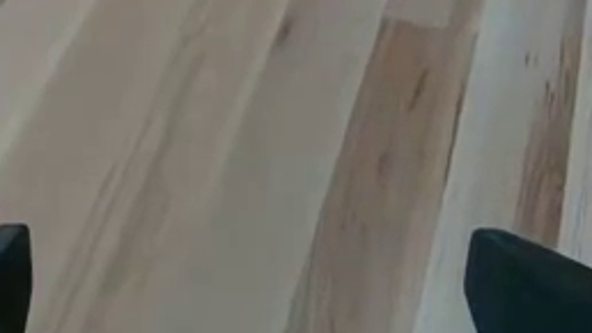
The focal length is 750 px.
**Camera-to-spot at pixel (127, 118) range?**
0.324 m.

**please estimate depth for the spot at pixel (207, 127)**
0.323 m.

**What's the 3D distance the spot at pixel (324, 239) to the spot at pixel (175, 214)?**
0.060 m.

